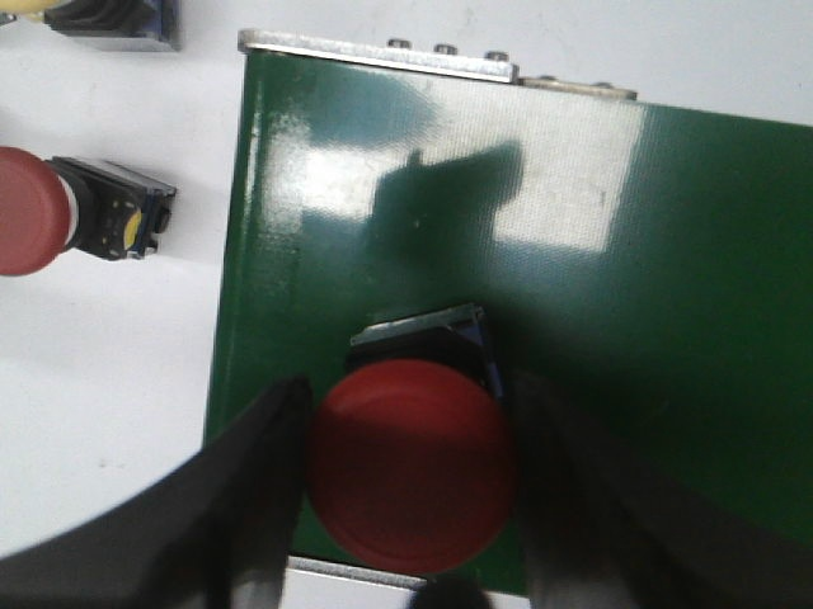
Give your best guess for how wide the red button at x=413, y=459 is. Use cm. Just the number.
3.8
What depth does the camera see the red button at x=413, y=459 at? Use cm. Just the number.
11.3
